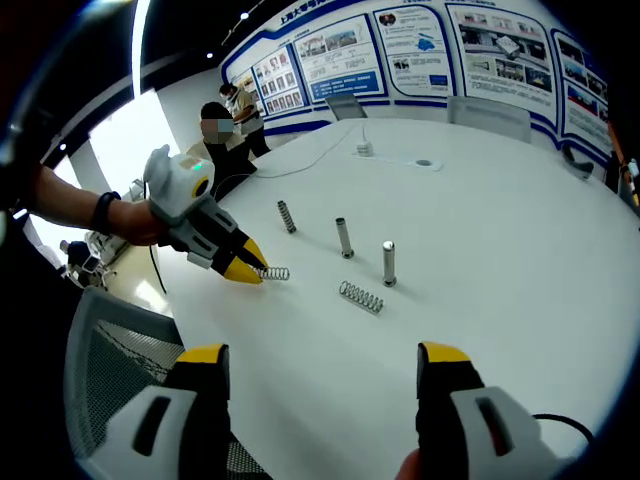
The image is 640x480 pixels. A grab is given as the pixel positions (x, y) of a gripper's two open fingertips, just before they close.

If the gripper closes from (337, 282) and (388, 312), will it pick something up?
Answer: Yes

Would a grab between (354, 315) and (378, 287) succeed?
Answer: No

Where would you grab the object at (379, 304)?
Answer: [[329, 285], [394, 311]]

